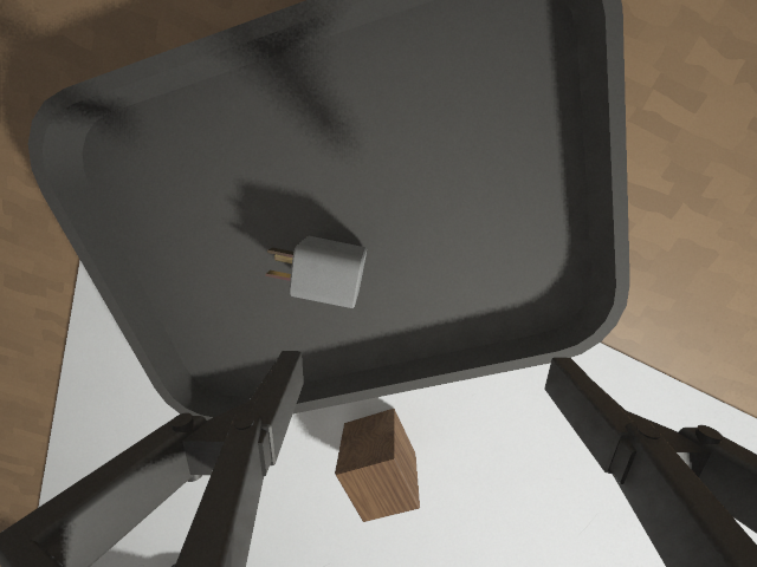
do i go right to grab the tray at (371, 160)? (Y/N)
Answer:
N
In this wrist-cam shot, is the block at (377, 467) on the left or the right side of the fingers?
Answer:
left
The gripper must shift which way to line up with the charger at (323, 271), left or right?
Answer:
left
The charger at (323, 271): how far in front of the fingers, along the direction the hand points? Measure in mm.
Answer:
54 millimetres
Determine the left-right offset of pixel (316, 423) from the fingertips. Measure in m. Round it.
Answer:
left: 0.06 metres
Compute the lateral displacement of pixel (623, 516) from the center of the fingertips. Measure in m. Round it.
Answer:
right: 0.17 metres
